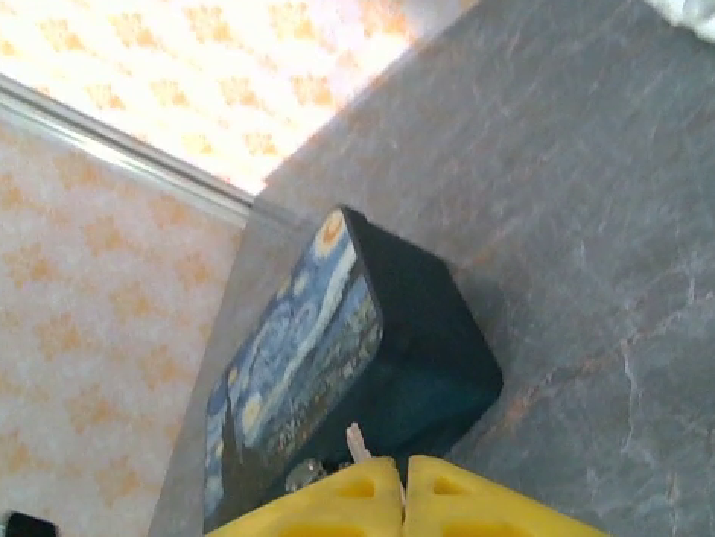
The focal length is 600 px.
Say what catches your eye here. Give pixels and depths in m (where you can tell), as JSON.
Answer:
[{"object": "tin", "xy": [340, 361], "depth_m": 0.271}, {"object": "key", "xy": [359, 443]}]

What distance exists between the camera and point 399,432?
0.28m

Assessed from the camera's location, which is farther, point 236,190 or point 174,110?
point 236,190

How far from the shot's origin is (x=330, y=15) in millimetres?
567

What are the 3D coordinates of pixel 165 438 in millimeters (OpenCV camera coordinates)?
(-245, 218, 783)

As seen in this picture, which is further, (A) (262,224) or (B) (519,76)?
(A) (262,224)

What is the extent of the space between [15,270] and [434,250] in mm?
587

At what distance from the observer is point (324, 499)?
77 mm

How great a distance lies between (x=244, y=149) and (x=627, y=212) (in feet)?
2.05

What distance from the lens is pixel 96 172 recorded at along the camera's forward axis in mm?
827

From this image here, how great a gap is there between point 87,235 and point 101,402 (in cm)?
21.6

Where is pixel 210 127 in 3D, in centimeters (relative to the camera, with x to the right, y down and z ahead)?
(-18.6, -18.1, 77.6)

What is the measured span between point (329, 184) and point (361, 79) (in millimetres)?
125

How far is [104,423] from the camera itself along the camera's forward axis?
0.75 m

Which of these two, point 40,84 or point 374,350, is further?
point 40,84

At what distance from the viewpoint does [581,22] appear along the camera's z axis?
0.34 metres

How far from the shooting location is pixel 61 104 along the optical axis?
2.607ft

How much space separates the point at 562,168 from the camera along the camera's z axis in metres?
0.31
